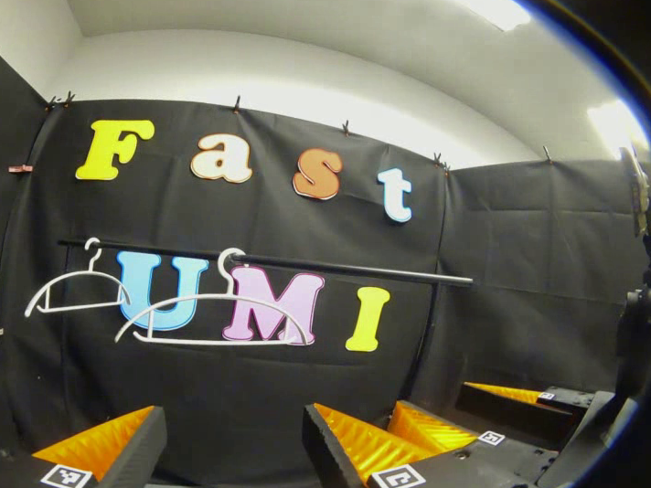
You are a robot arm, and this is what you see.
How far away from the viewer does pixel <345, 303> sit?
1.132 metres
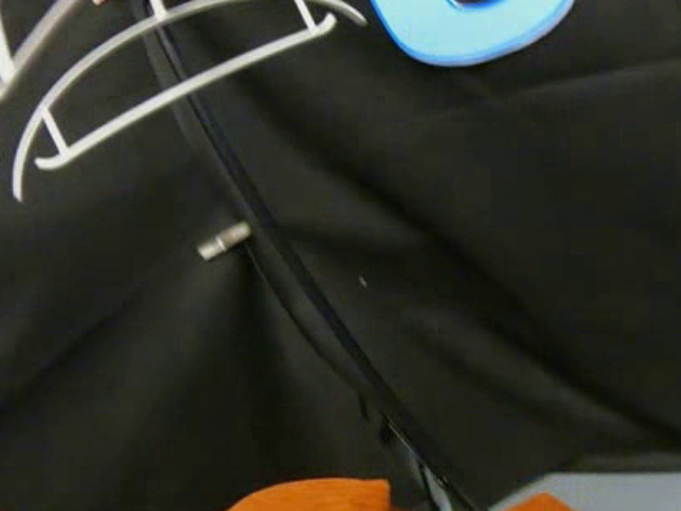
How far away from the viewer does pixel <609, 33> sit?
0.505 metres
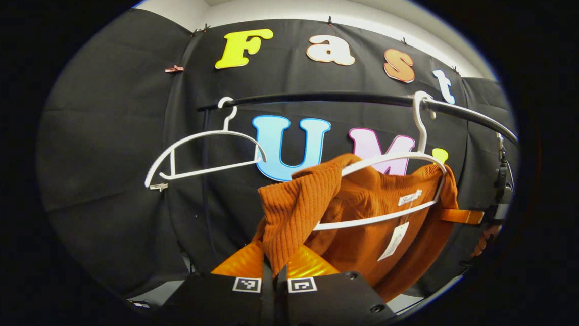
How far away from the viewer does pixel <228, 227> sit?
0.808 metres
